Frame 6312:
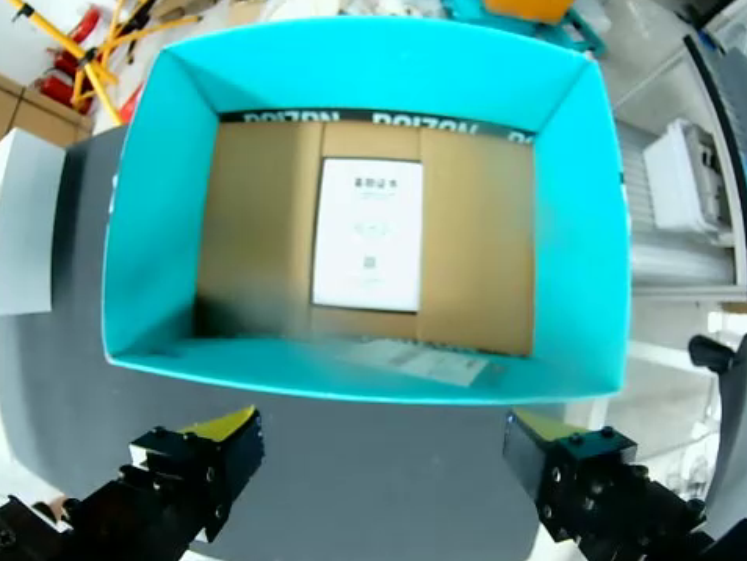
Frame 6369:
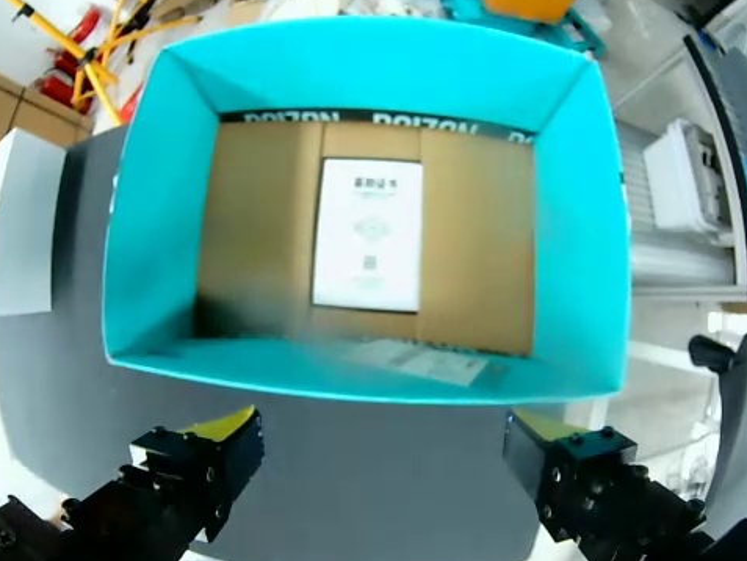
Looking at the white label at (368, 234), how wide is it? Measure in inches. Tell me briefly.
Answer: 4.4 inches or so.
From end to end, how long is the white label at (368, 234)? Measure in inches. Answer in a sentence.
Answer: My estimate is 6.5 inches.
